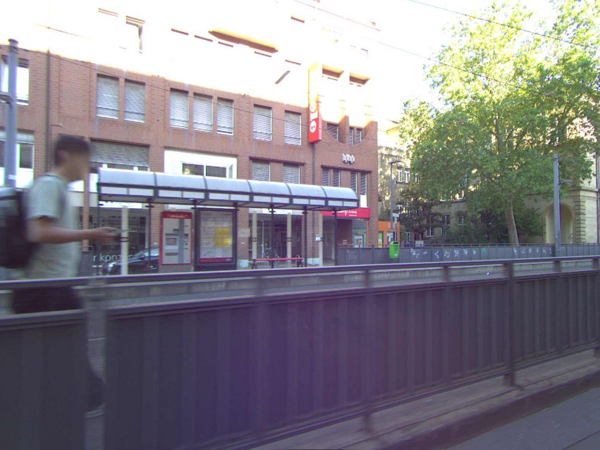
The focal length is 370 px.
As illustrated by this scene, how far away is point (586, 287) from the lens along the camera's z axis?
3512mm

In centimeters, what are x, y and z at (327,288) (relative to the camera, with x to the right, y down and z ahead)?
(77, 173, 1042)

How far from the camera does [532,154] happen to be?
26.0 meters

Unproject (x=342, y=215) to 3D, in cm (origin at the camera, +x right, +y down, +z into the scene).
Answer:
(341, -69, 2931)

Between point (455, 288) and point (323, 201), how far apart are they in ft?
16.8

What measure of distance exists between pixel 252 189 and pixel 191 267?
3284 millimetres

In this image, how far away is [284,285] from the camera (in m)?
11.2

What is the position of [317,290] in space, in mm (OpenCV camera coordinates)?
(486, 1732, 10196)

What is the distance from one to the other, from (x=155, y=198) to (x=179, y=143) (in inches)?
395

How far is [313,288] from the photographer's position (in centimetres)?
1076

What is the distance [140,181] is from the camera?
33.6ft

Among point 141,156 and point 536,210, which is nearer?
point 141,156

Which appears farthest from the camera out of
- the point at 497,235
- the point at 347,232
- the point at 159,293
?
the point at 497,235

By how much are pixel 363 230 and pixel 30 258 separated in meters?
29.6

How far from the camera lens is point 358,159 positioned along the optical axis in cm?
2689

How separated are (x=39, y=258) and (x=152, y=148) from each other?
1971 centimetres

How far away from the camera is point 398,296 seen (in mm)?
8948

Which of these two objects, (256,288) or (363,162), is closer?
(256,288)

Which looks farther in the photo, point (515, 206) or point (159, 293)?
point (515, 206)

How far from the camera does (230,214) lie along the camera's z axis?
42.3ft

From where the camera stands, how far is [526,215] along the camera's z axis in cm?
3518

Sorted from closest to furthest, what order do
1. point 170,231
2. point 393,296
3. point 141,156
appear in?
point 393,296 < point 170,231 < point 141,156

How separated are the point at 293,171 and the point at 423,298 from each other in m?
17.2
